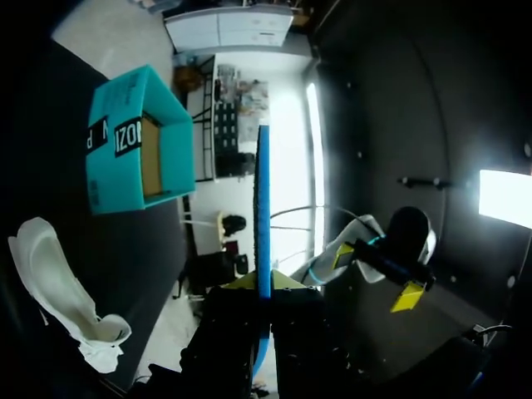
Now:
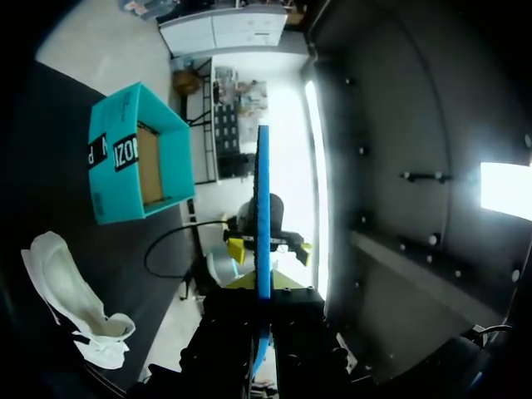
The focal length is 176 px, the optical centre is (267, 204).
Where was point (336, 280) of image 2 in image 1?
[330, 283]
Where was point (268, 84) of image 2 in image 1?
[270, 84]
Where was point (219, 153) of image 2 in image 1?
[217, 151]
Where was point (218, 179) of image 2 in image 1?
[215, 178]
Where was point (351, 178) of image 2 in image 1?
[348, 181]
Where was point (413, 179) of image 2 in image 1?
[411, 185]
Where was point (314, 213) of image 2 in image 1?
[310, 215]
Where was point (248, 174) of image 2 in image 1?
[246, 174]
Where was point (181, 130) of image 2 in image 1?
[184, 122]
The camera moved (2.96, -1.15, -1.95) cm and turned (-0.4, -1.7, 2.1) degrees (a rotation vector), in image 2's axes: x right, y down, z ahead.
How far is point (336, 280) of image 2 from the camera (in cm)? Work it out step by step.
Same point in image 1: (330, 283)
Lens distortion: too large to triangulate
Depth ≈ 340.0 cm
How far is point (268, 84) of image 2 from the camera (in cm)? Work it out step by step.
Same point in image 1: (270, 84)
Lens distortion: too large to triangulate
Depth ≈ 293.6 cm
